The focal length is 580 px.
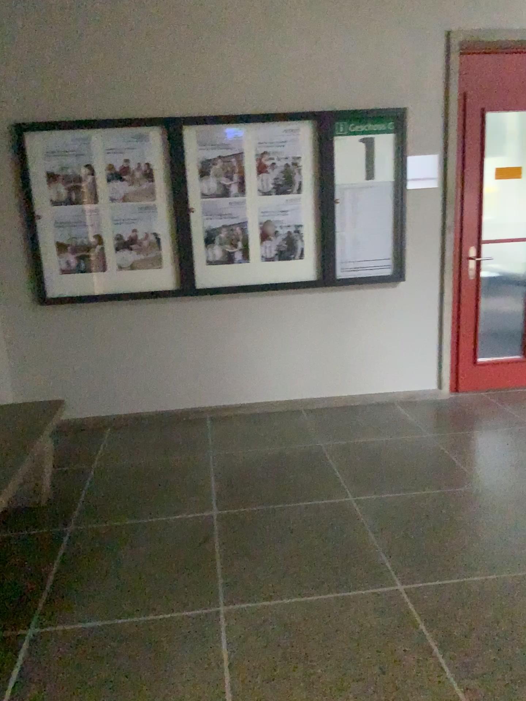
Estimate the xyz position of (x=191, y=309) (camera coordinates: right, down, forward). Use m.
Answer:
(-0.48, -0.23, 3.98)

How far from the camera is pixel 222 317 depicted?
13.2ft

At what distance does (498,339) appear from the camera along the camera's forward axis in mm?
4301

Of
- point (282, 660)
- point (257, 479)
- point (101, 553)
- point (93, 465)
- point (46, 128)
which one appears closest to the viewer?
point (282, 660)

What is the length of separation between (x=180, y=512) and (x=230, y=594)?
688 millimetres

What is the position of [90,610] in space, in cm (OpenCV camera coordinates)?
(-63, 98, 213)

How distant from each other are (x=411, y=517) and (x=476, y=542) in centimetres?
31

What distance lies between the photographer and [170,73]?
362cm

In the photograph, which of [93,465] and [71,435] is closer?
[93,465]

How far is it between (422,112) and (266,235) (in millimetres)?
1304

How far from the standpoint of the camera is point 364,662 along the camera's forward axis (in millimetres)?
1834

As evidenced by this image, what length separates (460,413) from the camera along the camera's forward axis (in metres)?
3.94

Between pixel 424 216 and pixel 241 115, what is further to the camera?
pixel 424 216

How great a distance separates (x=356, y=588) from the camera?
2182 millimetres

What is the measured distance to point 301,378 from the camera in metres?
4.18

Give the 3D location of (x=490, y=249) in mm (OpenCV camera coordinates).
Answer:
(1629, -667, 4148)

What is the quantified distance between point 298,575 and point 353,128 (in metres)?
2.82

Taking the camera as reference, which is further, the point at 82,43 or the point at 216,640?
the point at 82,43

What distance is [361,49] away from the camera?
12.2 ft

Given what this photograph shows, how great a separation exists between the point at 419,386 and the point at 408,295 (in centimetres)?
68

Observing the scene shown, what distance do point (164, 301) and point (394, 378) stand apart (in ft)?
5.71

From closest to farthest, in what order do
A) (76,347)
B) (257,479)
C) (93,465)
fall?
(257,479), (93,465), (76,347)

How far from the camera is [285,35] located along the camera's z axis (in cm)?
366
